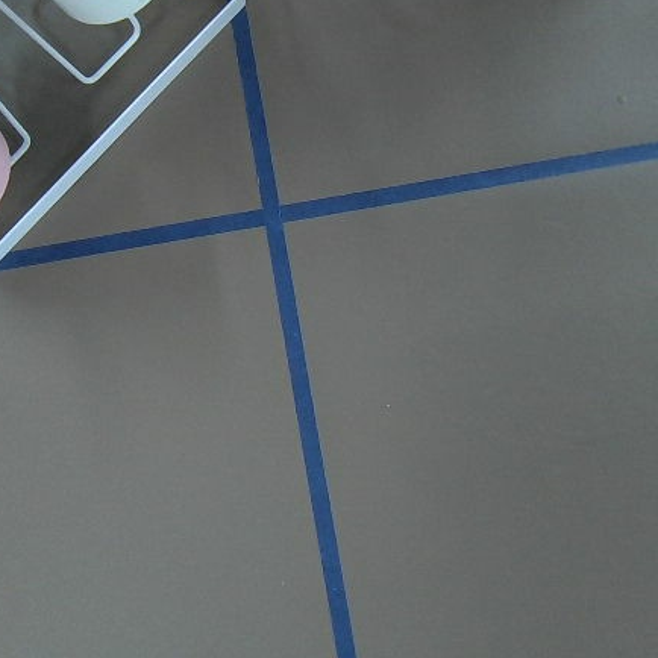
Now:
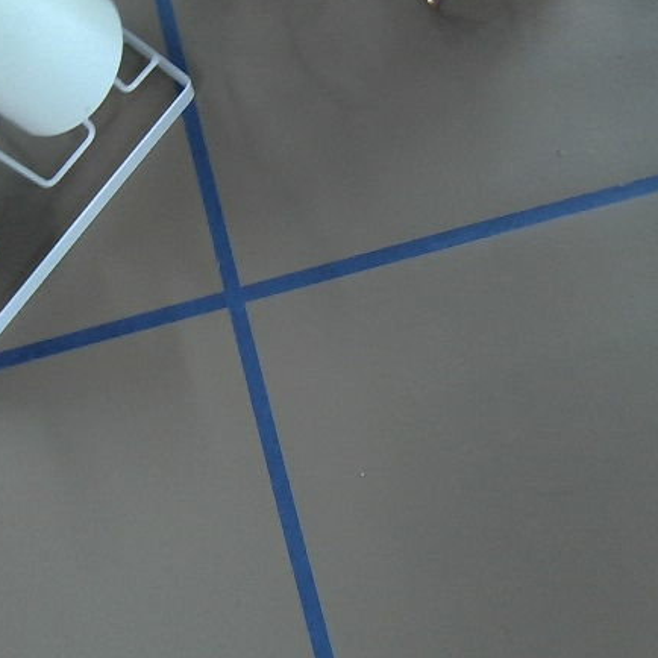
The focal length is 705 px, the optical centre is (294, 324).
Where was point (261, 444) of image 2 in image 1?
[287, 367]
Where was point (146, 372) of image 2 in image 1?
[176, 283]
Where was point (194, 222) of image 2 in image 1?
[237, 134]
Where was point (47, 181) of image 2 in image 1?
[87, 77]
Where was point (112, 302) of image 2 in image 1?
[147, 209]
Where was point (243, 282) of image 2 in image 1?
[282, 201]
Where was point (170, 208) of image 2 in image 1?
[213, 117]
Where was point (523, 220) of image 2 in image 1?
[575, 164]
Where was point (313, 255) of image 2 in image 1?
[356, 180]
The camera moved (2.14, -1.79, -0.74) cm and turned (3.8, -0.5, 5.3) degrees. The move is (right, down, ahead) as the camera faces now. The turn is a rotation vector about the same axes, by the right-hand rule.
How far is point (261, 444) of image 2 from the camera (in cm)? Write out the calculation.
Match in image 1: (287, 367)
Lens distortion: small
With the camera's turn undone = (287, 367) rotated by (-3.8, 0.5, -5.3) degrees = (299, 414)
Parallax in x = 299 - 261 = 38 px
Pixels from centre = 299 - 294 = 5 px
Depth = (focal length * move right - pixels from centre * move ahead) / parallax = (705 * 2.14 - 5 * (-0.74)) / 38 = (1508.7 - (-3.7)) / 38 = 1512.4 / 38 = 39.8 cm
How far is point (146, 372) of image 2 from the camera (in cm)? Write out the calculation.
Match in image 1: (176, 283)
Lens distortion: small
With the camera's turn undone = (176, 283) rotated by (-3.8, 0.5, -5.3) degrees = (181, 341)
Parallax in x = 181 - 146 = 35 px
Pixels from centre = 181 - 294 = -113 px
Depth = (focal length * move right - pixels from centre * move ahead) / parallax = (705 * 2.14 - (-113) * (-0.74)) / 35 = (1508.7 - 83.62) / 35 = 1425.08 / 35 = 40.7 cm
